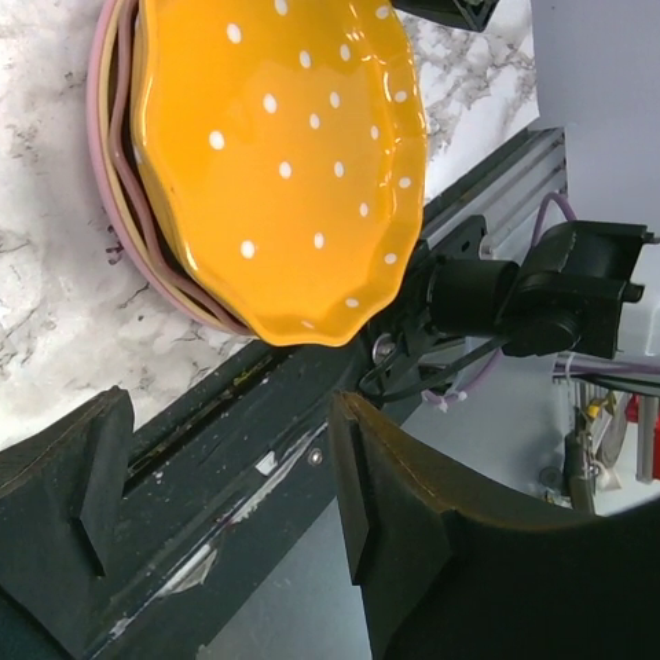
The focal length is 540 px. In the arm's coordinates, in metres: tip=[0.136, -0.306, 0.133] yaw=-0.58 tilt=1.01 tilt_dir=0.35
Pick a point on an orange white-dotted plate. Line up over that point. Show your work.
Orange white-dotted plate: pixel (281, 129)
Where the gripper would land: (46, 354)
Gap right in the picture ≈ 0.094 m
Gap up in the picture ≈ 0.102 m
Picture right, in the arm's axes = (cos(yaw), sin(yaw)) = (cos(-0.58), sin(-0.58)) = (0.836, -0.548)
Picture up, in the arm's axes = (-sin(yaw), cos(yaw)) = (0.548, 0.836)
Move = gap right · picture right + gap up · picture up = 0.094 · (0.836, -0.548) + 0.102 · (0.548, 0.836) = (0.134, 0.034) m
Goal = tip + move = (0.136, -0.306) + (0.134, 0.034) = (0.270, -0.272) m
Length of the move = √(0.134² + 0.034²) = 0.138 m
Lined up before the move (within 0.02 m)? 0.138 ≥ 0.02, so no
